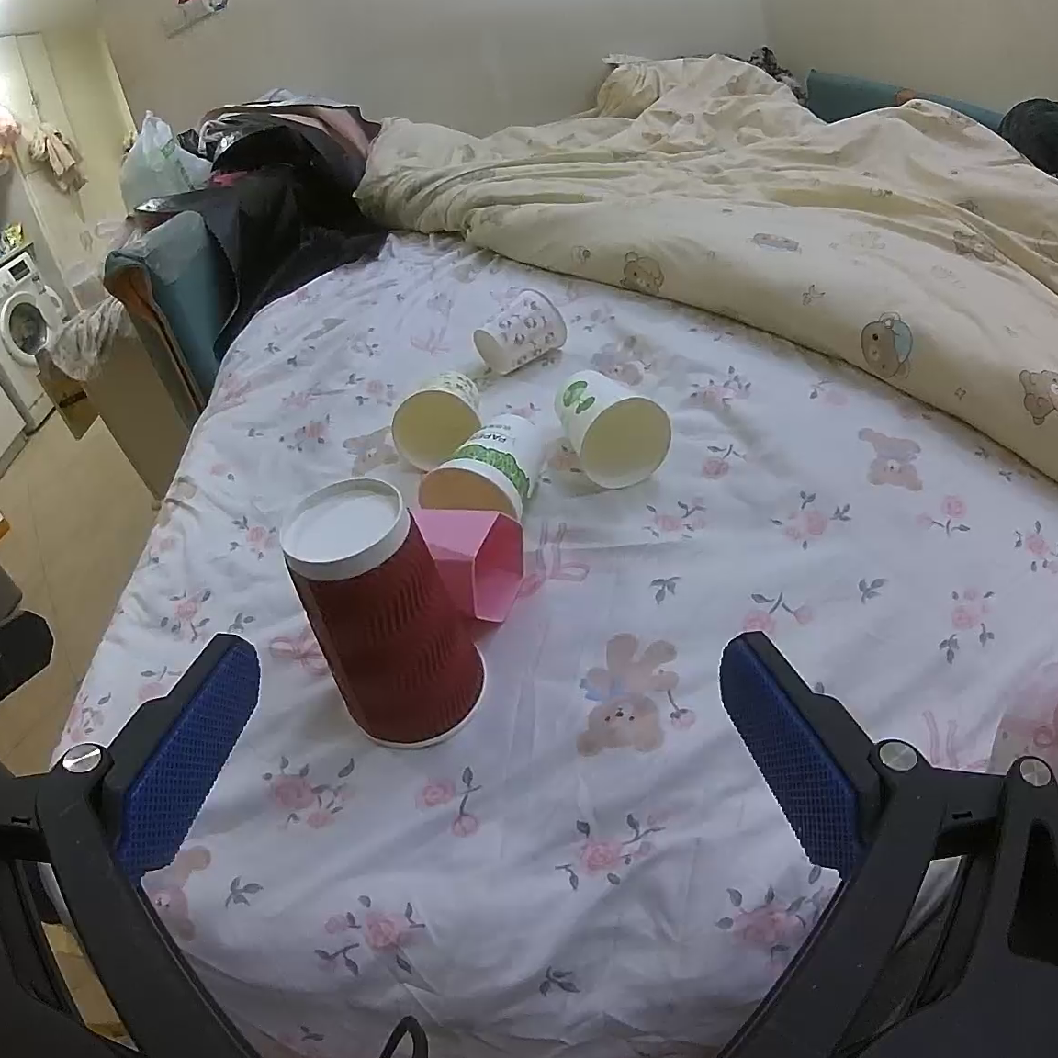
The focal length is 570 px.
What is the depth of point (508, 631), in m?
0.328
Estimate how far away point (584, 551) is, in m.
0.362
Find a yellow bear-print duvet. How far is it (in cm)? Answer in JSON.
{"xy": [896, 241], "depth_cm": 45.8}
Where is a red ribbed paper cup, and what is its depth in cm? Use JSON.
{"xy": [386, 623], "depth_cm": 24.0}
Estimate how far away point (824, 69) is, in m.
1.071
